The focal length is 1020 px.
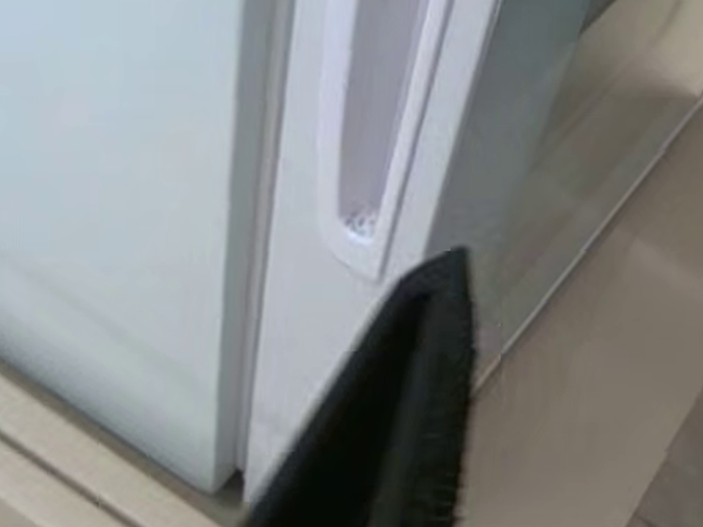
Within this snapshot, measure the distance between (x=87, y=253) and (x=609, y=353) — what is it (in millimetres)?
255

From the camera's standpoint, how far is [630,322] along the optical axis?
0.479 metres

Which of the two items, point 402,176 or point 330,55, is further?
point 402,176

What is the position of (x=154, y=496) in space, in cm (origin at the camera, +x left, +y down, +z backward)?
(6.5, 8.0, -36.9)

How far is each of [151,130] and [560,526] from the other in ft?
0.805

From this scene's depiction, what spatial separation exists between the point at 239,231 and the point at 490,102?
7.3cm

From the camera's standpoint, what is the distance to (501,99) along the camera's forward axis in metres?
0.216

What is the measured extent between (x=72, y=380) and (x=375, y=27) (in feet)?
0.718

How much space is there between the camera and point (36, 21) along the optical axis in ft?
0.794

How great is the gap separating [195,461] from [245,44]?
7.01 inches

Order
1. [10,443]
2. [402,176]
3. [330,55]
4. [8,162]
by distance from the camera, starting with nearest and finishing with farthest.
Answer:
1. [330,55]
2. [402,176]
3. [8,162]
4. [10,443]

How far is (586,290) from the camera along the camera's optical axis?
0.487m

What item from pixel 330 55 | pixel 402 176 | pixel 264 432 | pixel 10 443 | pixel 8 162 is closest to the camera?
pixel 330 55

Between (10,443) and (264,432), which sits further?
(10,443)

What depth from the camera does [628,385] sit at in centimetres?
45.4

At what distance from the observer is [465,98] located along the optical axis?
19.7 centimetres

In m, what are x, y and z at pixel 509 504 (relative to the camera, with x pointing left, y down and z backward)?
(-0.063, 0.098, -0.408)

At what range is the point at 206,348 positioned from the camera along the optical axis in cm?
29.3

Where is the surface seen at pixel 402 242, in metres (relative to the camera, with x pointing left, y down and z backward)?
(-0.012, -0.005, -0.225)

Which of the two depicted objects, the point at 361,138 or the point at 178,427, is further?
the point at 178,427

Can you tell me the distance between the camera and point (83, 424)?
38.1 centimetres

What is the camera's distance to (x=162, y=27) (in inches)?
8.60

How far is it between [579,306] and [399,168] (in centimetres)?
29.2
